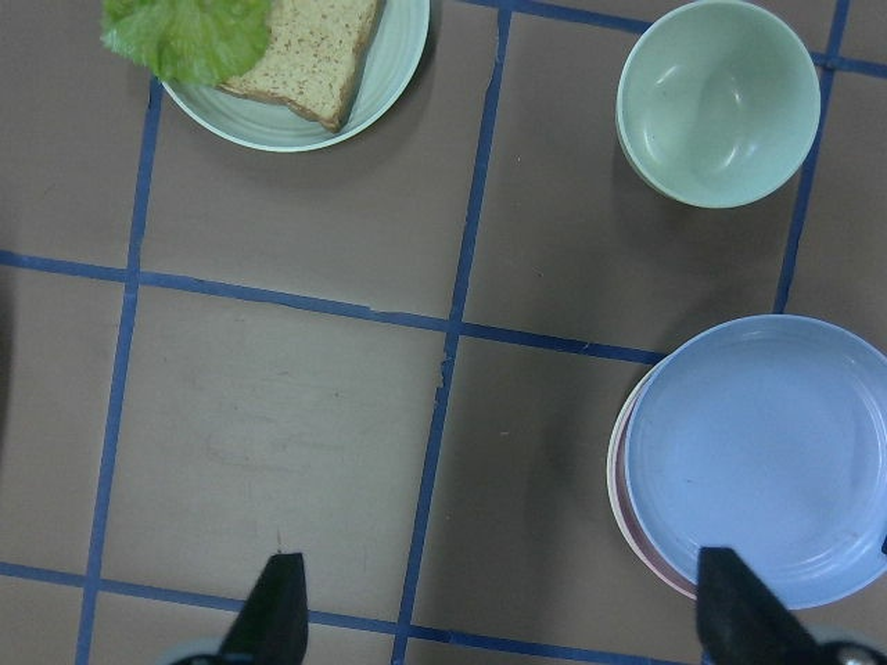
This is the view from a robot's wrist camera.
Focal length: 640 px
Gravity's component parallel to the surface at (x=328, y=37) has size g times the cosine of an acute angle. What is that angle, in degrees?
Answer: Approximately 87°
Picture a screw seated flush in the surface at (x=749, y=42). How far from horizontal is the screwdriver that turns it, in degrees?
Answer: Approximately 30°
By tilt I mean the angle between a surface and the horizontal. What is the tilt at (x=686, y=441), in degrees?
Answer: Approximately 5°
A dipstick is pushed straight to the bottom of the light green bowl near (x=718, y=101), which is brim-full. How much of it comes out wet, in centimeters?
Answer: Approximately 4 centimetres
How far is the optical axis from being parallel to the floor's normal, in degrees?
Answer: Approximately 4°
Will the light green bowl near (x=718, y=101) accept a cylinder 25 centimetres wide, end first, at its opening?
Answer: No
